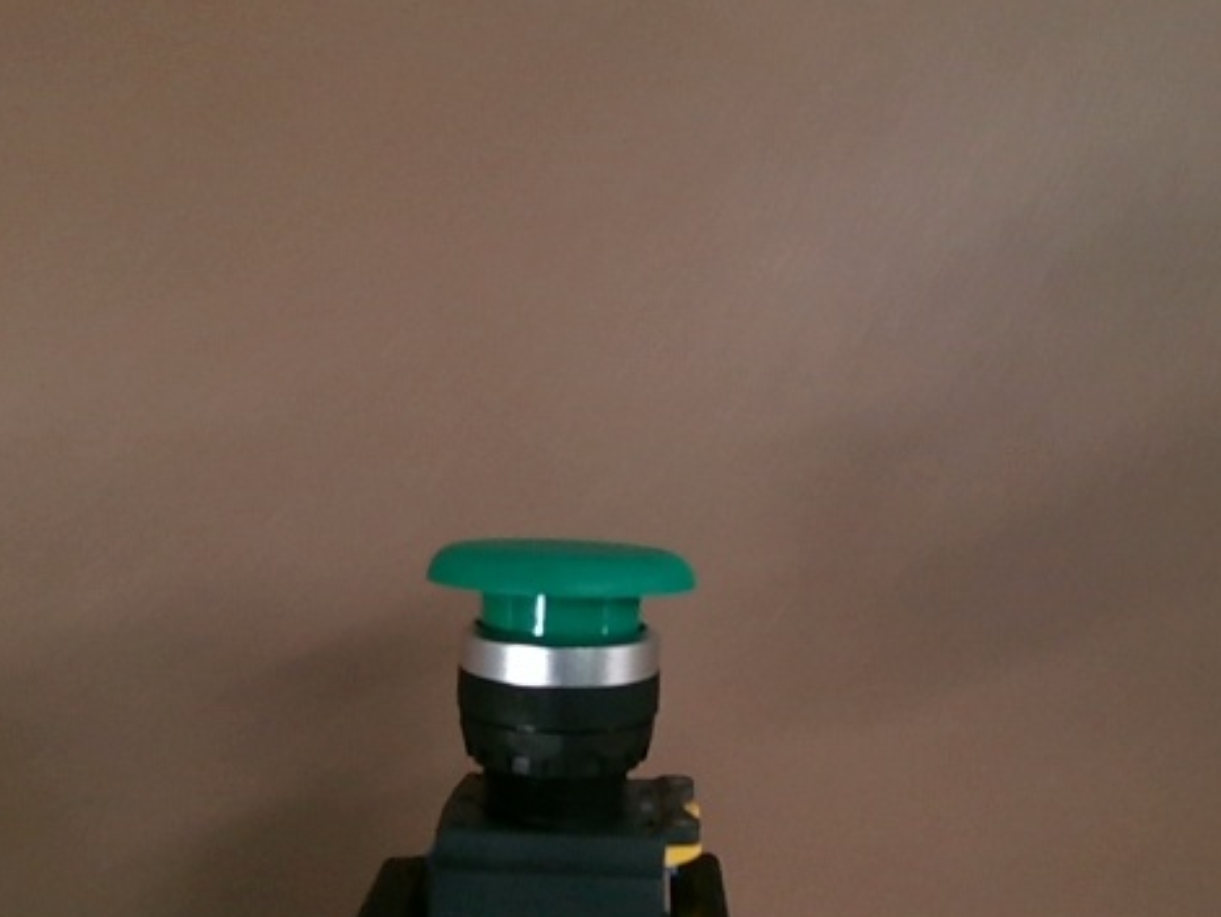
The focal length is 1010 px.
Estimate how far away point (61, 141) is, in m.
0.27
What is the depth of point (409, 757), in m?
0.28
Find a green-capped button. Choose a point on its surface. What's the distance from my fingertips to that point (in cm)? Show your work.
Where the fingertips would meet: at (547, 907), depth ~ 16.4 cm
Green-capped button: at (552, 590), depth ~ 14.1 cm
Forward = object depth - fingertip depth = 14.1 - 16.4 = -2.3 cm
Right of the fingertips ~ 0.2 cm
Down from the fingertips ~ -5.3 cm
Distance = sqrt(forward**2 + right**2 + down**2) = sqrt((-2.3)**2 + 0.2**2 + (-5.3)**2) = 5.8 cm
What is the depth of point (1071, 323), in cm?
28.0
